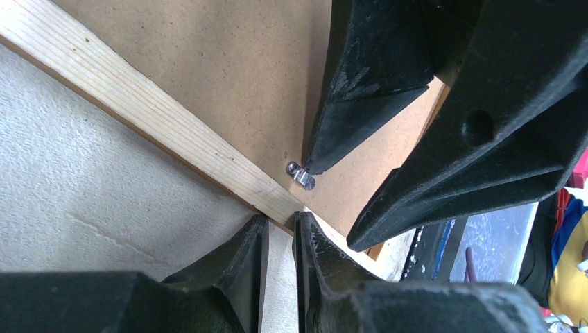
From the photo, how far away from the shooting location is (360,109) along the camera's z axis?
13.6 centimetres

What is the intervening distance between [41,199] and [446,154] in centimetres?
12.4

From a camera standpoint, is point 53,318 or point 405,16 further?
point 405,16

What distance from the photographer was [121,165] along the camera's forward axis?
108 millimetres

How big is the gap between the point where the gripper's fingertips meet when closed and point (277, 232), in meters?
0.020

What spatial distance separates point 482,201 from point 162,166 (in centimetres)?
12.7

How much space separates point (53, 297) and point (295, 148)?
4.93 inches

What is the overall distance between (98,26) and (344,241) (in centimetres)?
15.9

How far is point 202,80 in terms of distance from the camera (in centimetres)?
11.5

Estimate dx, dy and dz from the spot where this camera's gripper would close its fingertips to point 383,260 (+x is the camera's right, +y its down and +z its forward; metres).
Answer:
(0.078, 0.051, 0.099)

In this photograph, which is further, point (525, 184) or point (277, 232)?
point (277, 232)

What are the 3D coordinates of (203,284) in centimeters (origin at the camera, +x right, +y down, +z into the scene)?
(-2.1, 2.6, 6.6)

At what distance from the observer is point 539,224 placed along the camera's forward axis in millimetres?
797

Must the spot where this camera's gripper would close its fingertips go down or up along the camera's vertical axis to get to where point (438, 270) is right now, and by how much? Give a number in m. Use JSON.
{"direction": "down", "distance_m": 0.089}

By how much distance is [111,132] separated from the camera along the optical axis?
10.4cm

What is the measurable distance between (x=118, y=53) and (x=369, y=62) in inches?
3.49

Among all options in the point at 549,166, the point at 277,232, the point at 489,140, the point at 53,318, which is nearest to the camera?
the point at 53,318

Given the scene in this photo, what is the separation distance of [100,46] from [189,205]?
0.068 metres

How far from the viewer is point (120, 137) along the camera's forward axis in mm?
107

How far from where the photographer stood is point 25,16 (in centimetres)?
7.3

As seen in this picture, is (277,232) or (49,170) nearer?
(49,170)

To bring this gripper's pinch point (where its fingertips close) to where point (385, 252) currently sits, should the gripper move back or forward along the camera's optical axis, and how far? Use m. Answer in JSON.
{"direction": "forward", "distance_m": 0.104}

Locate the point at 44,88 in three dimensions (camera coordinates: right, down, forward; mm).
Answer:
(-78, -25, 91)

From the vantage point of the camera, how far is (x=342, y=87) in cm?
12.2

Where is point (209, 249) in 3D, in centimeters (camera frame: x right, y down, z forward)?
(-4.2, 3.7, 13.9)

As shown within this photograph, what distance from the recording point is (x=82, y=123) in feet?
0.323

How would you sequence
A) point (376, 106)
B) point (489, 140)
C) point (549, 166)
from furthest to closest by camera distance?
point (376, 106)
point (549, 166)
point (489, 140)
